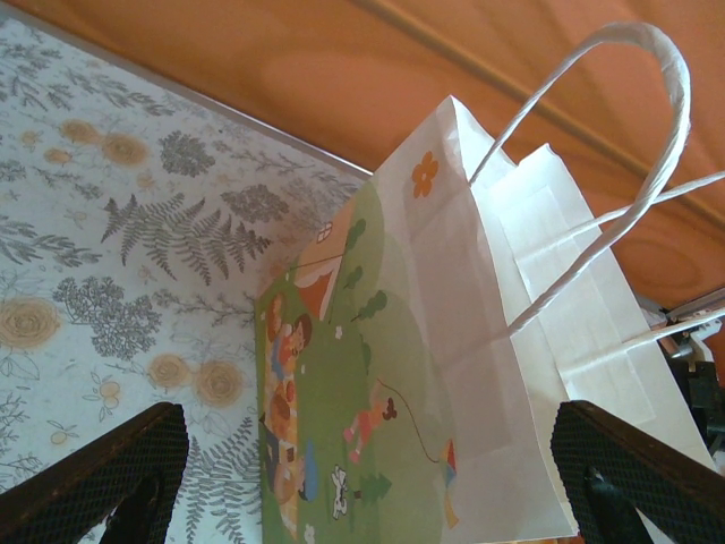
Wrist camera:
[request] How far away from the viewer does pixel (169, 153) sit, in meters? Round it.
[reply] around 0.46 meters
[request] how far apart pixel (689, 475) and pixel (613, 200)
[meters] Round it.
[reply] around 0.72 meters
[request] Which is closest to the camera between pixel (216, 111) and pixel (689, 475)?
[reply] pixel (689, 475)
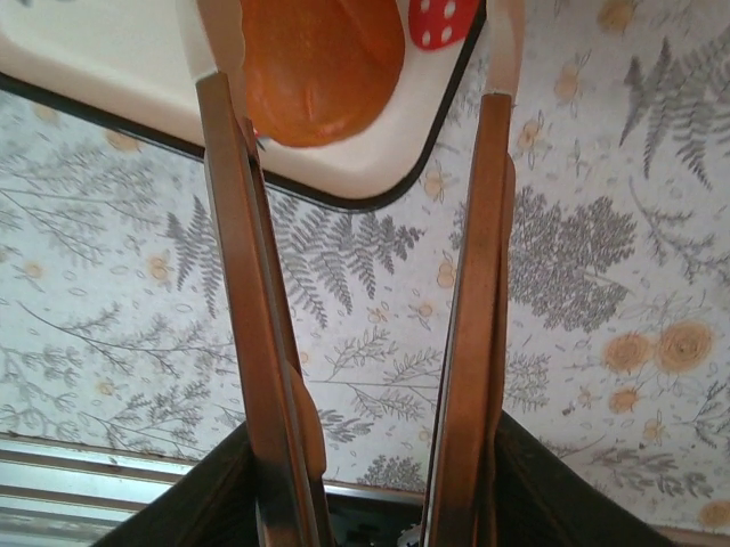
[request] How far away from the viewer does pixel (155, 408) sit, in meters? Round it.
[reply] around 0.30 meters
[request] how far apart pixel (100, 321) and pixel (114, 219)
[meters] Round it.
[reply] around 0.07 meters
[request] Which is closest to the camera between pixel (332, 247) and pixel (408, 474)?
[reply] pixel (332, 247)
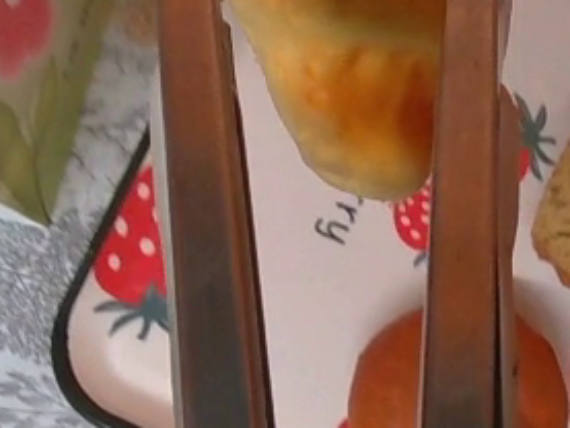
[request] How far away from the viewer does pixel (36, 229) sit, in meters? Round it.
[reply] around 0.42 meters
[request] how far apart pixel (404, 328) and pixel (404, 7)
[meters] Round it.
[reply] around 0.21 meters
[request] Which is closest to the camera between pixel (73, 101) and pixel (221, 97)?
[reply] pixel (221, 97)
